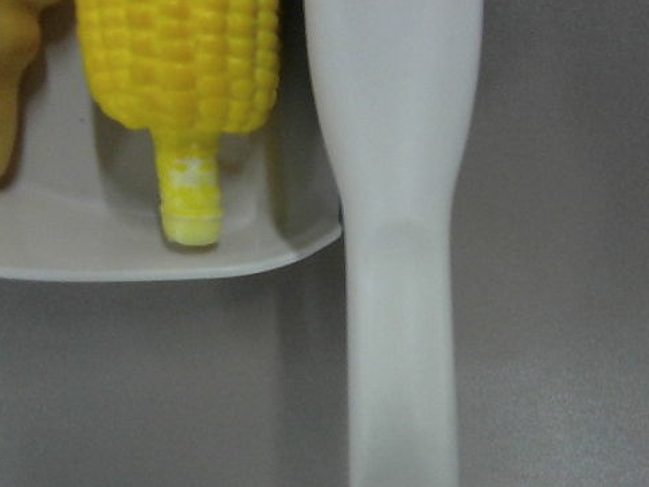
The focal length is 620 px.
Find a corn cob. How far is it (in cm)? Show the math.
Pixel: (176, 6)
Opposite edges: (90, 88), (276, 88)
Size in the image = 276 - 90 = 186 px
Actual size ~ 4.7 cm
Depth = focal length * actual size / size in the image = 620 * 4.7 / 186 = 15.7 cm
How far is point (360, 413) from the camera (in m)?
0.128
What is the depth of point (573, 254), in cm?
20.7
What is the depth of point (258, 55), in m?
0.157
